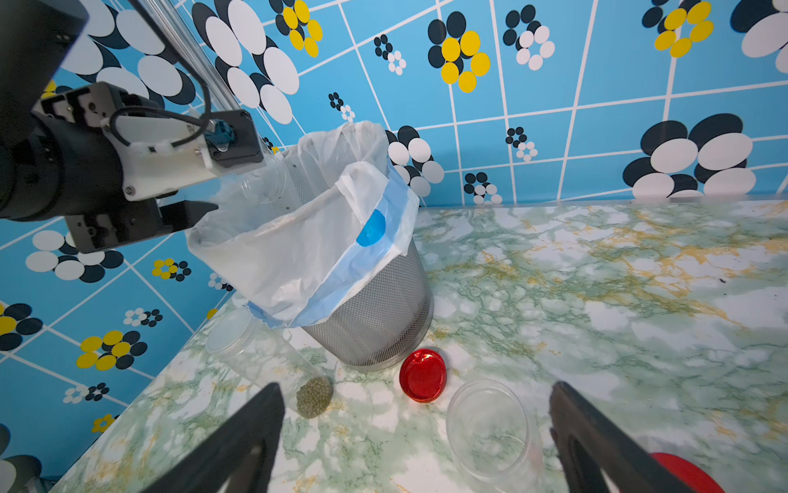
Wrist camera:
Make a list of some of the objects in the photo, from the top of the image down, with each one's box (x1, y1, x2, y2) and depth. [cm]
- white trash bag: [187, 122, 419, 327], 25.0 cm
- mesh trash can: [302, 240, 433, 371], 36.7 cm
- red lid: [399, 348, 447, 403], 37.7 cm

